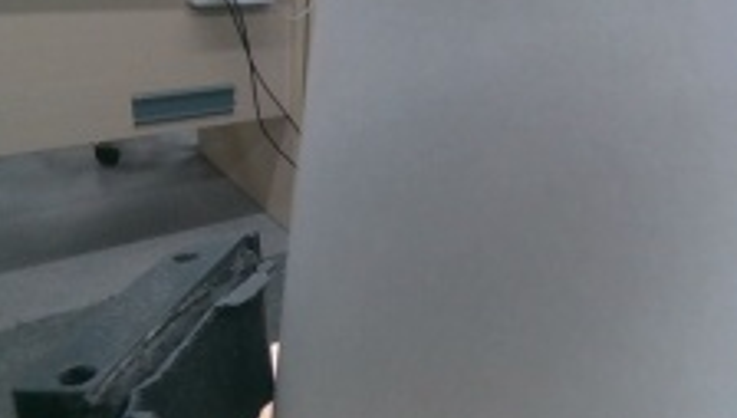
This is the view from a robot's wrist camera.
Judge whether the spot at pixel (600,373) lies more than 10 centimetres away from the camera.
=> no
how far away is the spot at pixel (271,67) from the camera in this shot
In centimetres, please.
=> Looking through the camera, the spot at pixel (271,67) is about 162.0 centimetres away.
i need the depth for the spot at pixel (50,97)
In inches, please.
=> The spot at pixel (50,97) is at a depth of 55.9 inches.
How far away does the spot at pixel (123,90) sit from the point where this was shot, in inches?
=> The z-distance from the camera to the spot at pixel (123,90) is 58.3 inches.
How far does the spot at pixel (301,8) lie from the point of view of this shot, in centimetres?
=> The estimated depth of the spot at pixel (301,8) from the camera is 158.6 centimetres.
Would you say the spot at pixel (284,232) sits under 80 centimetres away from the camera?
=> no
